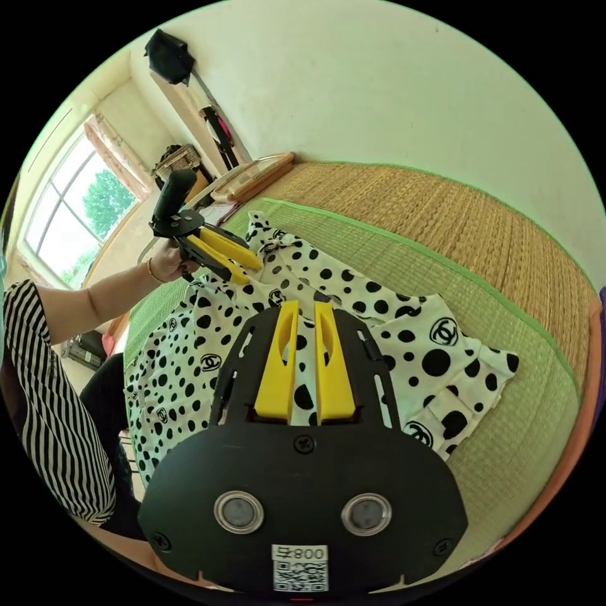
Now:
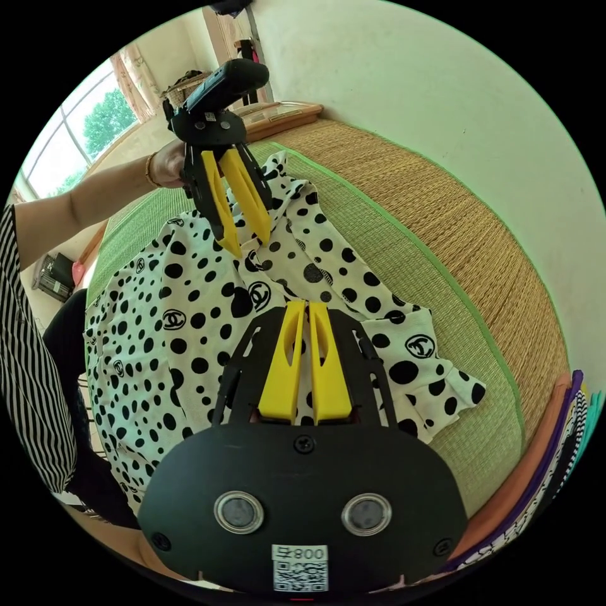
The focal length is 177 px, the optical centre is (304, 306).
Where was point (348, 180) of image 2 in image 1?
[333, 211]
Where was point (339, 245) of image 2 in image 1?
[338, 270]
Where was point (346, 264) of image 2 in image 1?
[348, 283]
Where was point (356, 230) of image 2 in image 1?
[350, 250]
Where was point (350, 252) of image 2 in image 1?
[348, 272]
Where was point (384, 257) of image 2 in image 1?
[380, 264]
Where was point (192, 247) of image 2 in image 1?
[217, 301]
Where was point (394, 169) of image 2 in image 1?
[368, 187]
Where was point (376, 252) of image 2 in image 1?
[372, 262]
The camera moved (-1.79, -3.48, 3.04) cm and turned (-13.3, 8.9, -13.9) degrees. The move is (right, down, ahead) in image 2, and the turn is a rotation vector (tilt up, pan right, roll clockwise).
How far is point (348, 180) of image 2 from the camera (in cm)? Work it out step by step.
Same point in image 1: (333, 211)
Lens distortion: too large to triangulate
Estimated depth ≈ 34.9 cm
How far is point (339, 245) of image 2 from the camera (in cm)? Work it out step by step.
Same point in image 1: (338, 270)
Lens distortion: small
Without the rotation = (338, 270) rotated by (13.3, -8.9, 13.9) degrees = (325, 233)
Shift in x = 325 − 339 = -14 px
Pixels from centre = 325 − 304 = 21 px
Depth = (focal length × move right − pixels from centre × move ahead) ÷ shift = (177 × (-1.79) − 21 × 3.04) ÷ (-14) = (-316.83 − 63.84) ÷ (-14) = -380.67 ÷ (-14) = 27.2 cm
